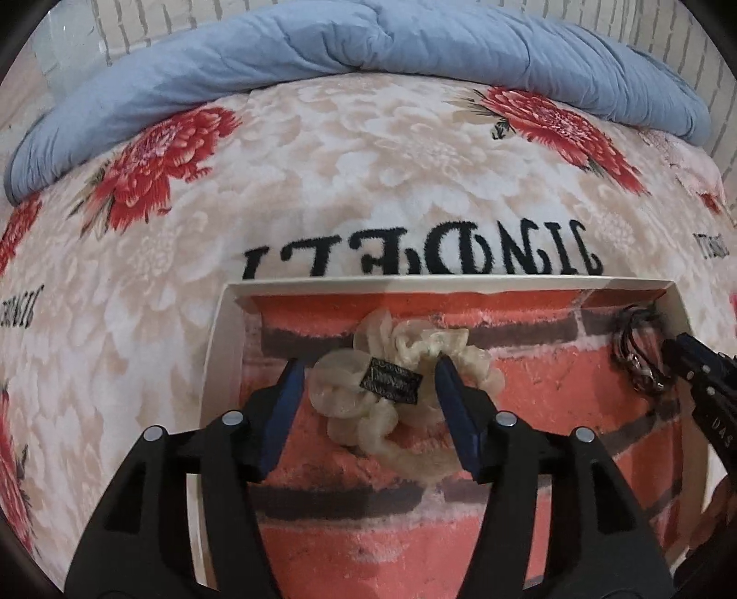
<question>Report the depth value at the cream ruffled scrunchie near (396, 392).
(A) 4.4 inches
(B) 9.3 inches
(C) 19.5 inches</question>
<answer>(A)</answer>
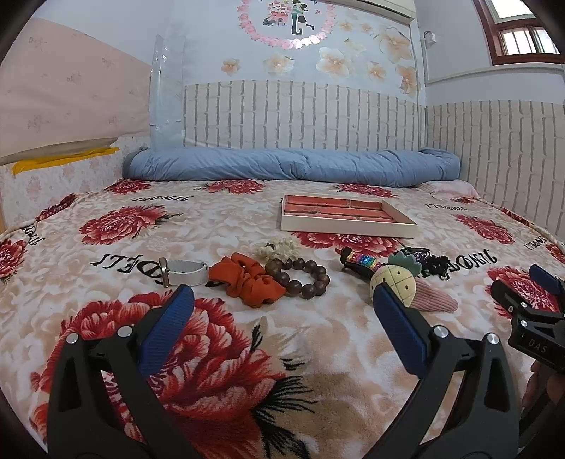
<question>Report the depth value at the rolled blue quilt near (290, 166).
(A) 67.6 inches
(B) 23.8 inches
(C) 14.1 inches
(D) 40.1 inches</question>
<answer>(D)</answer>
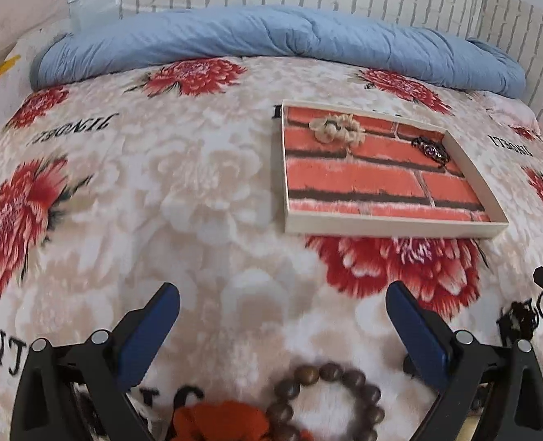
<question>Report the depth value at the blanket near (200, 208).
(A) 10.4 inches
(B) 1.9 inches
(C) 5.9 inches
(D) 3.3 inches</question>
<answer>(A)</answer>
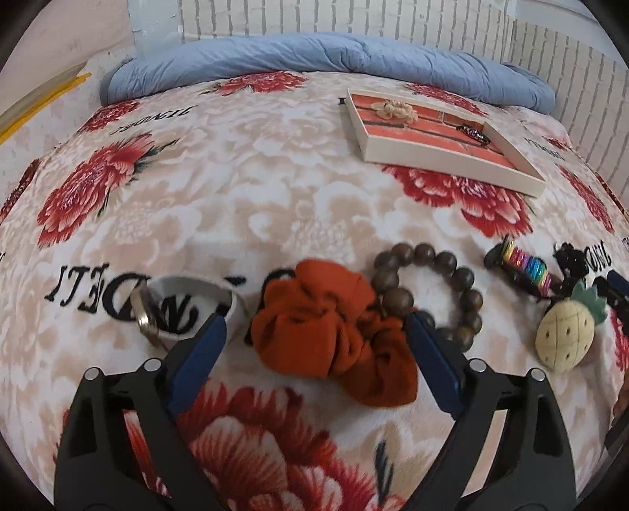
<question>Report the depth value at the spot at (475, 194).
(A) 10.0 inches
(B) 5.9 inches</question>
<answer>(A)</answer>
